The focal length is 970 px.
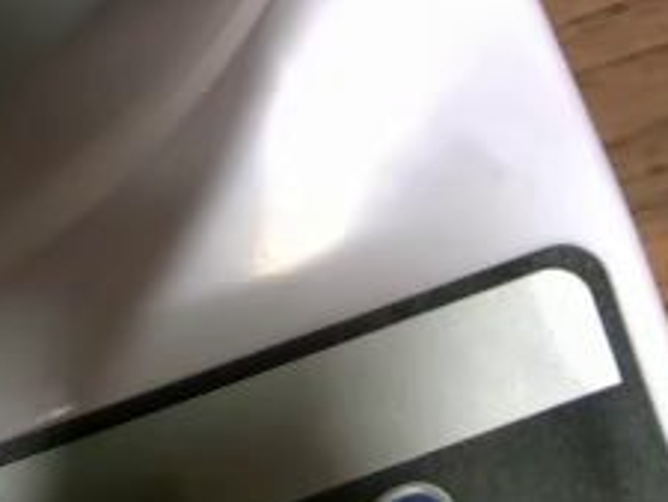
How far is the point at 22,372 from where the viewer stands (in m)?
0.092

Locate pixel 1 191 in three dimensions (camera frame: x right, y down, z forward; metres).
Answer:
(-0.032, -0.006, 0.090)

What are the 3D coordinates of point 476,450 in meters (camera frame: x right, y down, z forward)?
(0.014, 0.020, 0.100)

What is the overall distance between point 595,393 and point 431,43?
0.128 ft

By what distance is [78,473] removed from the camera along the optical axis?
9.3cm

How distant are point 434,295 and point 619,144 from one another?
41 mm

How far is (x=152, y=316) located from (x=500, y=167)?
0.038m

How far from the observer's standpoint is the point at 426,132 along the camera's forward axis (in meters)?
0.101

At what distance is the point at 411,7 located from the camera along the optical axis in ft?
0.334

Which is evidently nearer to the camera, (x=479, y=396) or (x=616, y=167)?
(x=479, y=396)

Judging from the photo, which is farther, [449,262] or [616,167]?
[616,167]

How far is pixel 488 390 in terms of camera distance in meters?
0.101

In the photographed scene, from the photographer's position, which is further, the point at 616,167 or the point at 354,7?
the point at 616,167

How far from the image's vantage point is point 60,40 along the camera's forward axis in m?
0.088

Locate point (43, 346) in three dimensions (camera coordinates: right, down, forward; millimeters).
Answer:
(-29, 9, 93)

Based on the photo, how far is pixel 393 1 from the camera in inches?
4.00

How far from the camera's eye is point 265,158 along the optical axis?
98mm

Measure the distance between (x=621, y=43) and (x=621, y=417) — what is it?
0.051 metres

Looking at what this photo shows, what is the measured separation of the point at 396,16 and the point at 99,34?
31 mm

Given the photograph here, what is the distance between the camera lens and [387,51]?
101mm

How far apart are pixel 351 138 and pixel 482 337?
0.078ft
